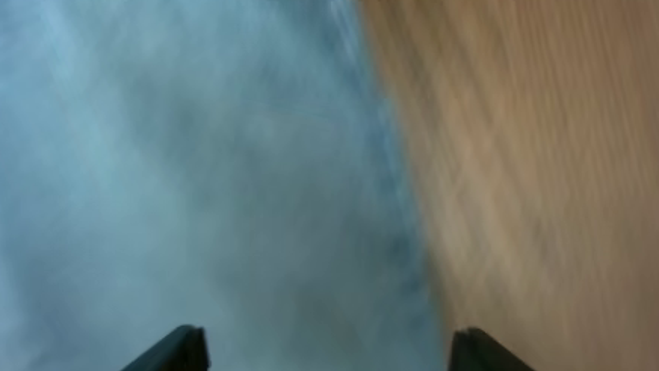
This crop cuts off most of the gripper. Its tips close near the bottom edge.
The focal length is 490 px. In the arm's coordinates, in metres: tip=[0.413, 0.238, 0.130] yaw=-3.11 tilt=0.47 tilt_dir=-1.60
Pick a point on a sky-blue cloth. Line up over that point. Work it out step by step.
Sky-blue cloth: pixel (127, 179)
Where the gripper would land: (319, 260)
Gap right in the image ≈ -0.093 m
Gap up in the image ≈ 0.038 m
Image right, in the arm's axes = (cos(yaw), sin(yaw)) = (cos(-3.11), sin(-3.11)) = (-1.000, -0.032)
Image up, in the arm's axes = (-sin(yaw), cos(yaw)) = (0.032, -1.000)
Move = gap right × image right + gap up × image up = -0.093 × (-1.000, -0.032) + 0.038 × (0.032, -1.000) = (0.094, -0.035) m
Goal = tip + move = (0.413, 0.238) + (0.094, -0.035) = (0.507, 0.203) m
Length of the move = √(0.094² + (-0.035)²) = 0.100 m
Lined up before the move (within 0.02 m)? 0.100 ≥ 0.02, so no
